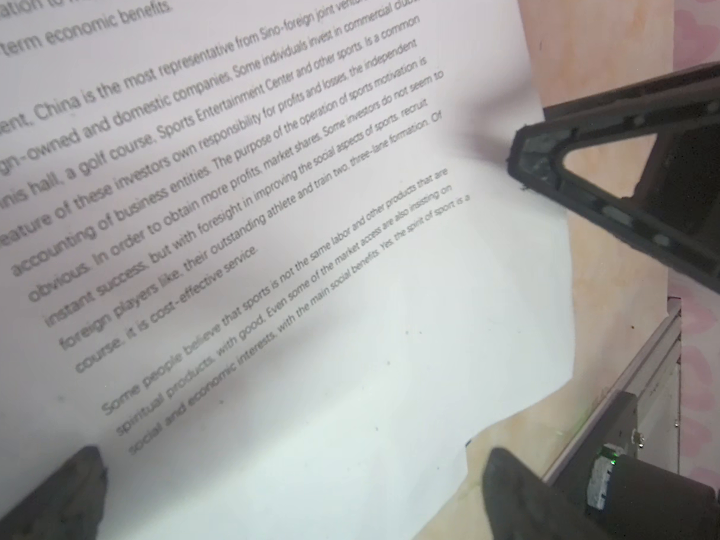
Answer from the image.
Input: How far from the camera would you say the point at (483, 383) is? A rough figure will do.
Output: The point at (483, 383) lies at roughly 22 cm from the camera.
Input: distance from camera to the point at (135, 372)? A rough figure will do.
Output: From the lens, the point at (135, 372) is about 9 cm away.
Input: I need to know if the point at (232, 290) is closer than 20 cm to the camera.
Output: yes
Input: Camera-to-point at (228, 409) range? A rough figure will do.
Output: The range from the camera to the point at (228, 409) is 11 cm.
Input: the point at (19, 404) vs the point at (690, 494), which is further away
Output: Of the point at (19, 404) and the point at (690, 494), the camera is farther from the point at (690, 494).
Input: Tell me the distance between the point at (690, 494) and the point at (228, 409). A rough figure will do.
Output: The distance separating the point at (690, 494) and the point at (228, 409) is roughly 33 cm.
